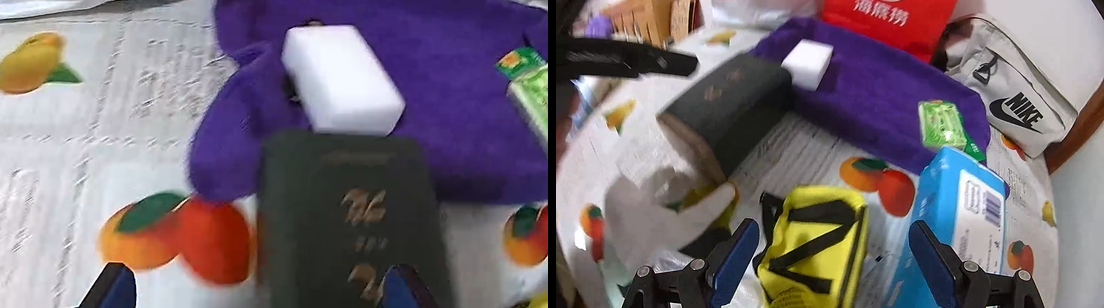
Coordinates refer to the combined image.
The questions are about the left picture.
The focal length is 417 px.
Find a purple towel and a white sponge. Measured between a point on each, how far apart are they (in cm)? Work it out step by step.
Purple towel: pixel (457, 71), depth ≈ 31.9 cm
White sponge: pixel (342, 81), depth ≈ 23.6 cm
Offset in the image plane ≈ 12.3 cm
Depth offset = 31.9 - 23.6 = 8.3 cm
Distance = √(offset in the image plane² + depth offset²) = √(12.3² + 8.3²) = 14.8 cm
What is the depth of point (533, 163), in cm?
22.7
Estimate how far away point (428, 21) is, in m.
0.348
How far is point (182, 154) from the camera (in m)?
0.244
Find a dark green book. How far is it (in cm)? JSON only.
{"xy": [351, 260], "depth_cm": 15.2}
